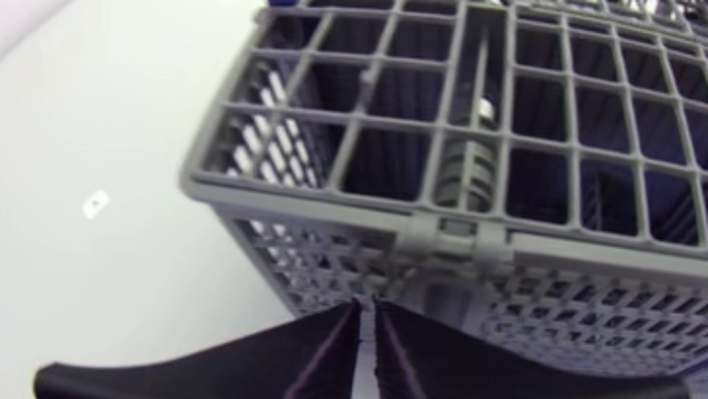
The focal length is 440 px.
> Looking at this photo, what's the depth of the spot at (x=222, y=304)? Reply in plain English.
Maybe 0.200 metres.
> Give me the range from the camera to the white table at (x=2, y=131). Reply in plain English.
Its depth is about 0.314 metres.
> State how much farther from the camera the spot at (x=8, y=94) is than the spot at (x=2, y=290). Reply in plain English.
0.131 metres, approximately.
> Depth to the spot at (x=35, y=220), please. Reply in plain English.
I'd estimate 0.246 metres.
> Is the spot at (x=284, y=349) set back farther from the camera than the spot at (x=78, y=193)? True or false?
false
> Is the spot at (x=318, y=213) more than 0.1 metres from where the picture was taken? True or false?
false
